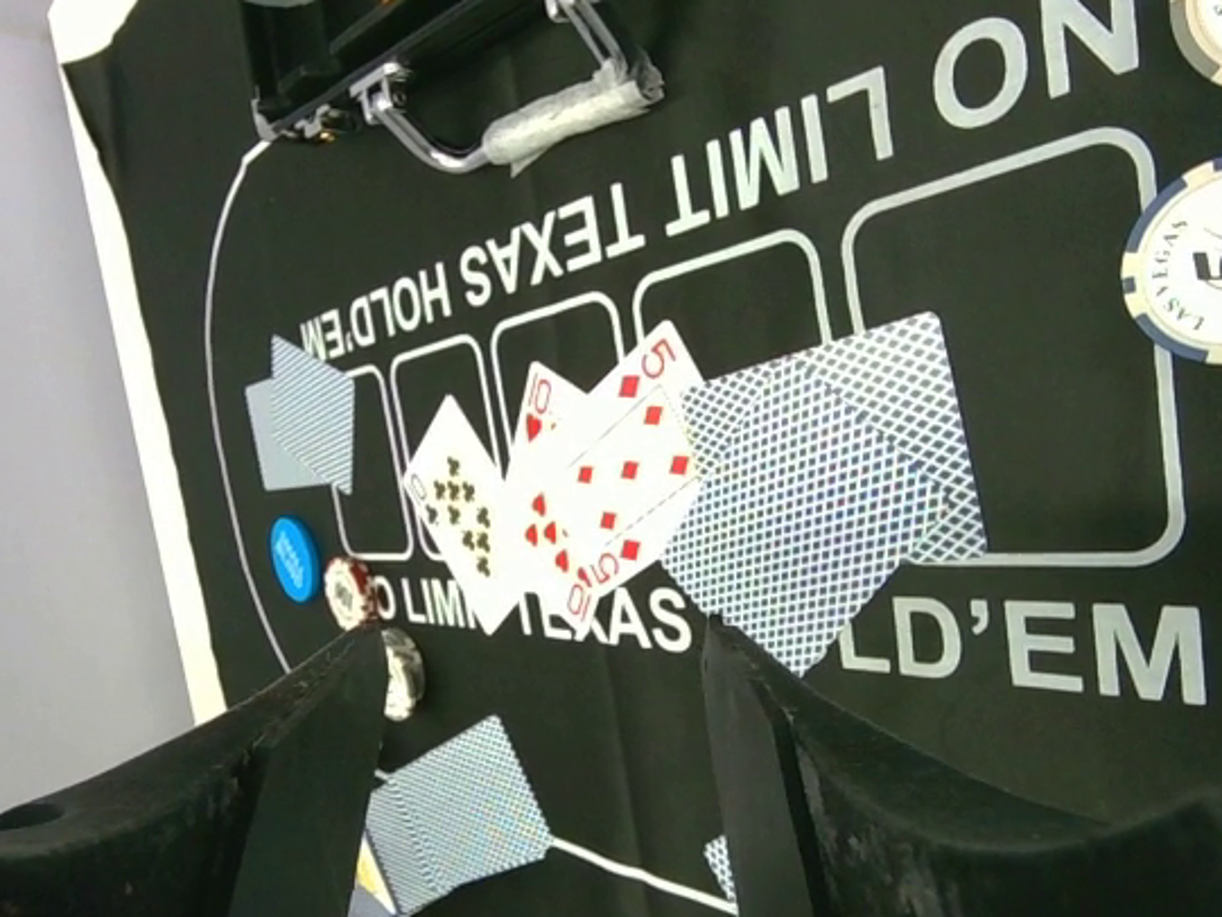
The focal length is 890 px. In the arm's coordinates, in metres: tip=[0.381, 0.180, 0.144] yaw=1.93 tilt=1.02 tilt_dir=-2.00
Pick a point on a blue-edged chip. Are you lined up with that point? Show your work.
Blue-edged chip: at (1209, 265)
Spot straight below the gripper: (921, 529)
Error right in the picture: about 0.057 m
Error up in the picture: about 0.063 m
Picture right, in the arm's axes = (cos(yaw), sin(yaw)) = (cos(1.93), sin(1.93)) = (-0.352, 0.936)
Picture up, in the arm's axes = (-sin(yaw), cos(yaw)) = (-0.936, -0.352)
Move = error right * picture right + error up * picture up = 0.057 * (-0.352, 0.936) + 0.063 * (-0.936, -0.352) = (-0.079, 0.031) m
Goal = tip + move = (0.381, 0.180) + (-0.079, 0.031) = (0.302, 0.211) m
Length of the move = sqrt((-0.079)^2 + 0.031^2) = 0.085 m
Lined up (within 0.02 m)? 0.085 >= 0.02, so no
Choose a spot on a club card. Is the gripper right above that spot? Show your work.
Club card: at (450, 479)
Spot straight below the gripper: (921, 529)
Error right in the picture: about -0.215 m
Error up in the picture: about -0.013 m, after correcting for the viewing angle (in raw pixels, the point is above the landing spot)
Picture right, in the arm's axes = (cos(yaw), sin(yaw)) = (cos(1.93), sin(1.93)) = (-0.352, 0.936)
Picture up, in the arm's axes = (-sin(yaw), cos(yaw)) = (-0.936, -0.352)
Move = error right * picture right + error up * picture up = -0.215 * (-0.352, 0.936) + (-0.013) * (-0.936, -0.352) = (0.088, -0.197) m
Goal = tip + move = (0.381, 0.180) + (0.088, -0.197) = (0.469, -0.017) m
Length of the move = sqrt(0.088^2 + (-0.197)^2) = 0.216 m
Lined up (within 0.02 m)? 0.216 >= 0.02, so no
